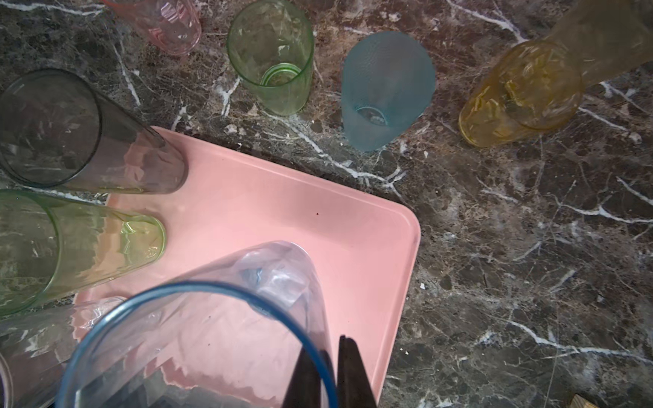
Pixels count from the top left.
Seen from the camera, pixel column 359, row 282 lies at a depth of 315 millimeters.
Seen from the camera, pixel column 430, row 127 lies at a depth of 334 millimeters.
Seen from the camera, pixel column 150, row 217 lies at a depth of 311 millimeters.
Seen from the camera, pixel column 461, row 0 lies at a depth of 346 millimeters.
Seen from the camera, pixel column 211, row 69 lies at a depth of 338 millimeters.
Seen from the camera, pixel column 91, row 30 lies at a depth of 341 millimeters.
